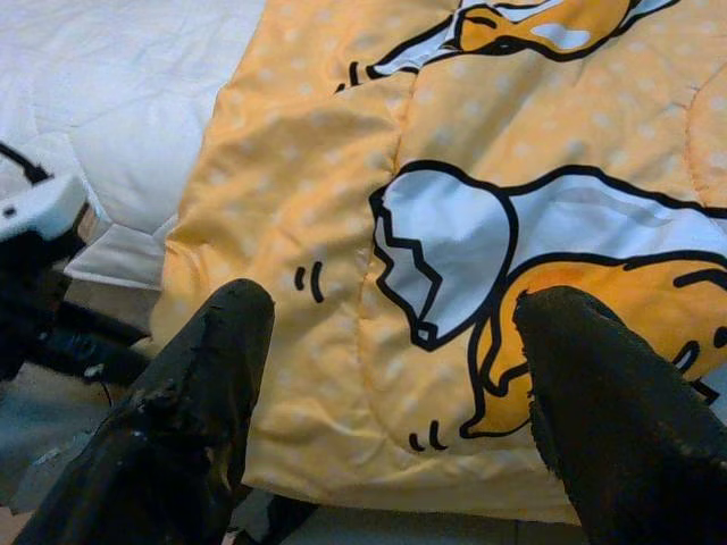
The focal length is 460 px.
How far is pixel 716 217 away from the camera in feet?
0.811

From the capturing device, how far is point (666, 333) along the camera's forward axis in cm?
24.7

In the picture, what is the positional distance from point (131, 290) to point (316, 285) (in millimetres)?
211

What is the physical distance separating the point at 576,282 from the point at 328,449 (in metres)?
0.182

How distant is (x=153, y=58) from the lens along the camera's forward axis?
429mm

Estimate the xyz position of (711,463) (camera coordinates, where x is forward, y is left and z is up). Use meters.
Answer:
(0.055, -0.042, -0.024)

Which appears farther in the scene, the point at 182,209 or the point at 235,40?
the point at 235,40

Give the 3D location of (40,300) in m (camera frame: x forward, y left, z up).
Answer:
(0.224, 0.158, -0.016)

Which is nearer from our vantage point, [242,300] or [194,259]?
[242,300]

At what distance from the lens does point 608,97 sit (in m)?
0.277

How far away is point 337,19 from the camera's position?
13.71 inches

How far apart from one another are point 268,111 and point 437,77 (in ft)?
0.382

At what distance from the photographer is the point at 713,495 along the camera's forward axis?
5.4 centimetres

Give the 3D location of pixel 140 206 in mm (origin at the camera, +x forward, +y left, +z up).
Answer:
(366, 178, 50)

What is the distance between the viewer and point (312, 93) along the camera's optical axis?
317 millimetres

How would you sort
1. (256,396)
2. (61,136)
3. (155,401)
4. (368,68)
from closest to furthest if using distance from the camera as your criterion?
(155,401) < (256,396) < (368,68) < (61,136)

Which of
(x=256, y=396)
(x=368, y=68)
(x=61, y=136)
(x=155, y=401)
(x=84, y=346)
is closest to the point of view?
(x=155, y=401)

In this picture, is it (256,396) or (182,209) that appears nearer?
(256,396)

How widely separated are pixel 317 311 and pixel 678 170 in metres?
0.224

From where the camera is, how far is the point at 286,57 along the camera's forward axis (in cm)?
34.1

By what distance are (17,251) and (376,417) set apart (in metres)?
0.209

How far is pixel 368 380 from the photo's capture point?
0.936 feet

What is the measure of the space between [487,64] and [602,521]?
0.877 feet
